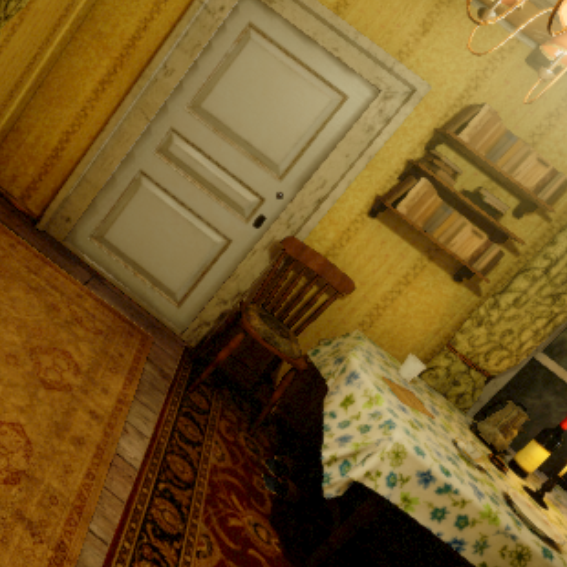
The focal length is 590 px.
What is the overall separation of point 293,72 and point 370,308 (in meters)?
1.66

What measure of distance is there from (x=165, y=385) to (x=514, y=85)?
281cm

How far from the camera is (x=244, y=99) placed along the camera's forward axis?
3799 millimetres

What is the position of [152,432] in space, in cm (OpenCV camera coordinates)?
(-69, 75, 308)

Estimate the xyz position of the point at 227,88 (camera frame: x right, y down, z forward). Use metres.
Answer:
(-0.38, -1.31, 3.77)

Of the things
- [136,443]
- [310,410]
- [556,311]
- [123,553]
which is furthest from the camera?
[310,410]

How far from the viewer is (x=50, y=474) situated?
7.63 feet

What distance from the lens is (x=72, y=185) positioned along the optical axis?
383 centimetres

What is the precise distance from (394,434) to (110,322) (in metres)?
1.77

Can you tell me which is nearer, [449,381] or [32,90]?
[32,90]

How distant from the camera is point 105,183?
392cm

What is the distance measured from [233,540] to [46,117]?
2.81 meters

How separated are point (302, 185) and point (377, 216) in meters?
0.52

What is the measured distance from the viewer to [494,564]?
3.00 meters

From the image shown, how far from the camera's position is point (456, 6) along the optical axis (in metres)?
3.63

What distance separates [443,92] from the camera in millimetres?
3779

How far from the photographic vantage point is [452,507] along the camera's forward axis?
9.62 feet

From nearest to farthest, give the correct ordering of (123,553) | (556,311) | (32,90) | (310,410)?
(123,553) < (32,90) < (556,311) < (310,410)

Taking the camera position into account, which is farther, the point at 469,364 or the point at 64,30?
the point at 469,364

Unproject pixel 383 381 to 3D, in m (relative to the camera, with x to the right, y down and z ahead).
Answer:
(0.50, 0.49, 3.42)

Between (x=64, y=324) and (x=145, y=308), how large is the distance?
0.97 m

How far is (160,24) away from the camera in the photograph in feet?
11.8

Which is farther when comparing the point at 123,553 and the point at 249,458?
the point at 249,458
